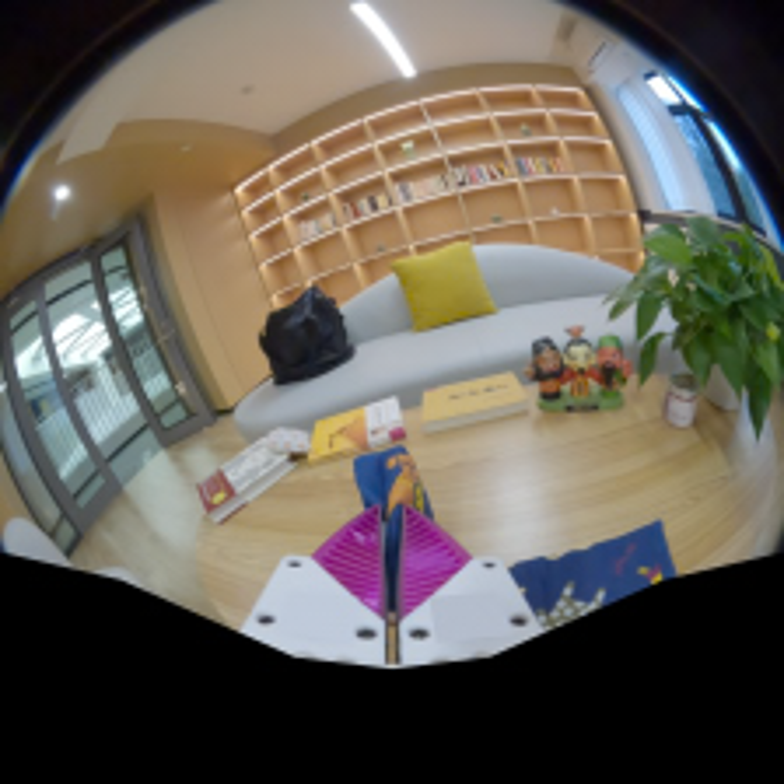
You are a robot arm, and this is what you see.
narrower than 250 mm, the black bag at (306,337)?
nope
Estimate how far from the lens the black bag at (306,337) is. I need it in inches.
46.5
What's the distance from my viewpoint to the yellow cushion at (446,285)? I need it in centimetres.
133.8
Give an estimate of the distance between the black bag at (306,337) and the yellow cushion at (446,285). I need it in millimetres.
670
